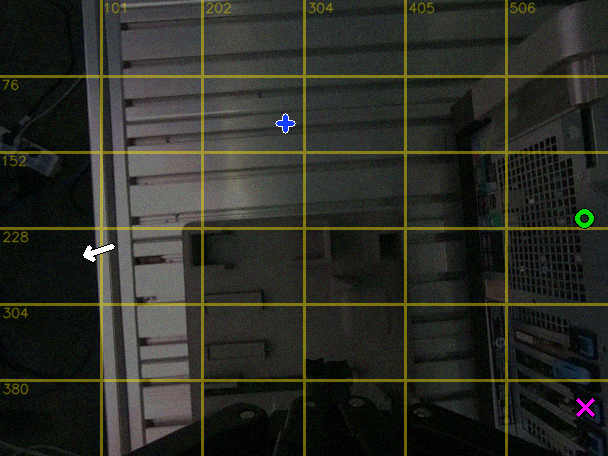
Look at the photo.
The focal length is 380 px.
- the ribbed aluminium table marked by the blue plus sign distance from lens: 37.8 cm
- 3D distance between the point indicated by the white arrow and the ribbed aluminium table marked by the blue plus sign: 106.0 cm
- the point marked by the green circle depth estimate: 23.0 cm
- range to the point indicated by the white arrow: 117.9 cm
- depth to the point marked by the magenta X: 23.8 cm
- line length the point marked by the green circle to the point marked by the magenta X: 12.1 cm
